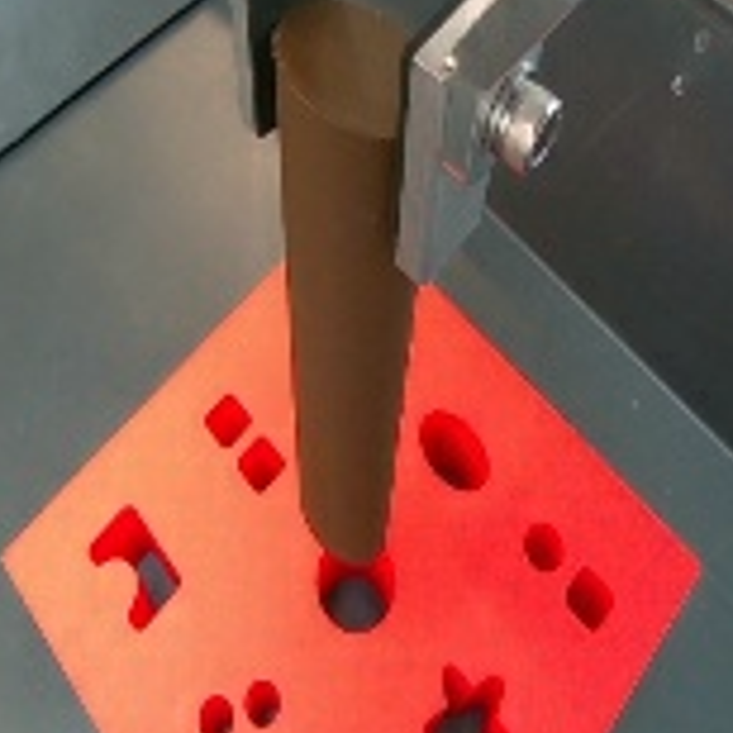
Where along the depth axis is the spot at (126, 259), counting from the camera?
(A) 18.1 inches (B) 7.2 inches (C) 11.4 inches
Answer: (A) 18.1 inches
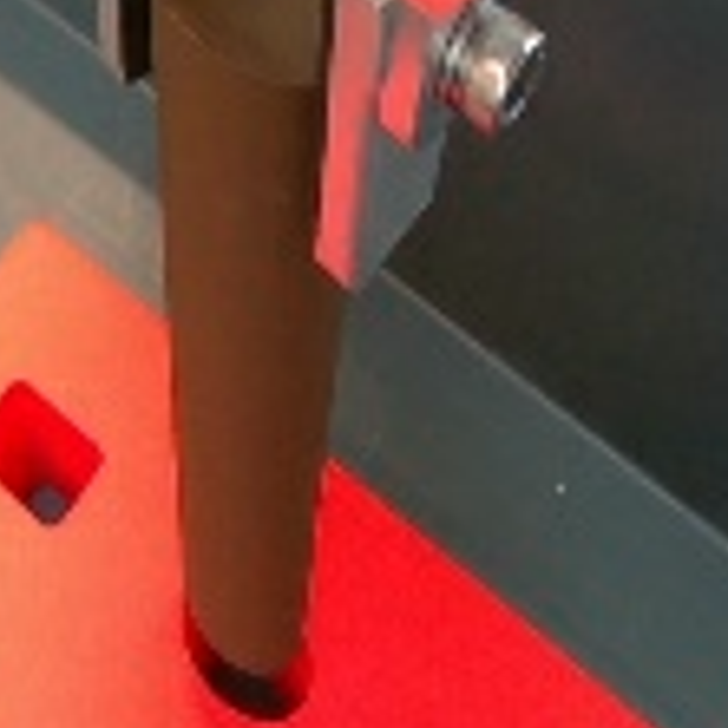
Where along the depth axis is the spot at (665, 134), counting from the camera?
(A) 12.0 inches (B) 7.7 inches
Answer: (A) 12.0 inches
